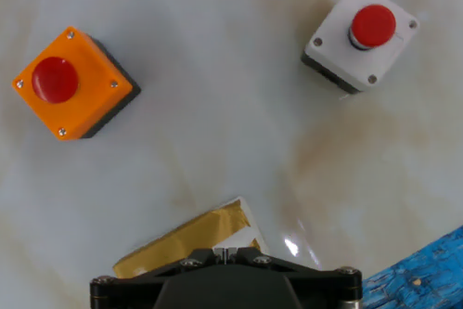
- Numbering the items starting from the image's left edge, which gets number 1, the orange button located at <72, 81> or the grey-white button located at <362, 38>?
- The orange button
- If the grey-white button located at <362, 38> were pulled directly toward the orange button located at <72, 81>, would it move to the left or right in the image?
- Left
